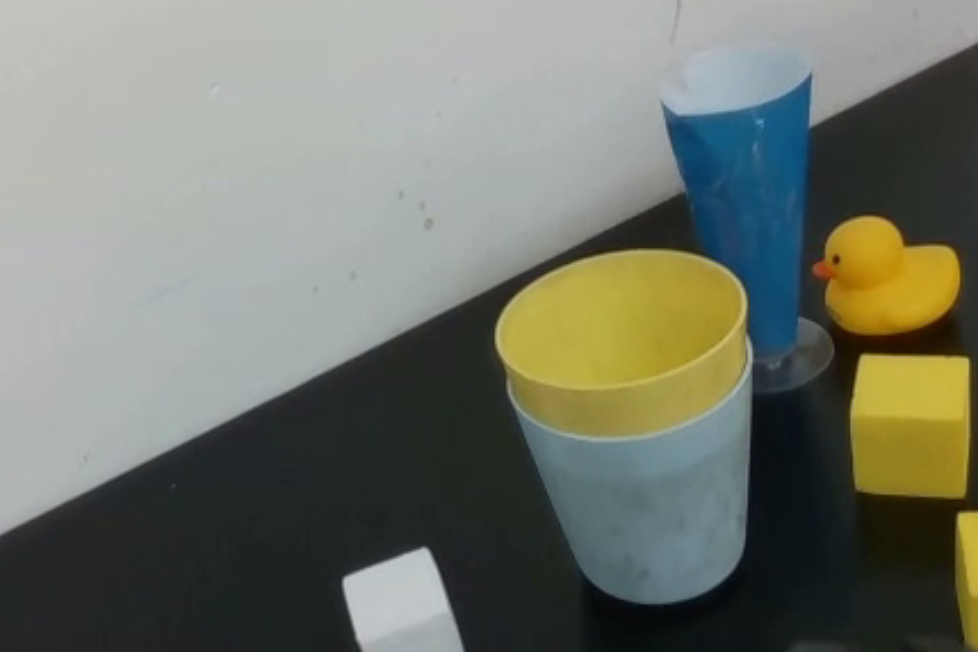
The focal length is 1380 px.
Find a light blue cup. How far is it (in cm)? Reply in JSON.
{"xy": [650, 507], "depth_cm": 45.8}
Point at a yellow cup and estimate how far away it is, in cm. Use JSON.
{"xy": [618, 343], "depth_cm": 48.0}
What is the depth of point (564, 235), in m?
0.707
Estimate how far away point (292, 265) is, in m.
0.642
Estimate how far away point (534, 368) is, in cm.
46.7
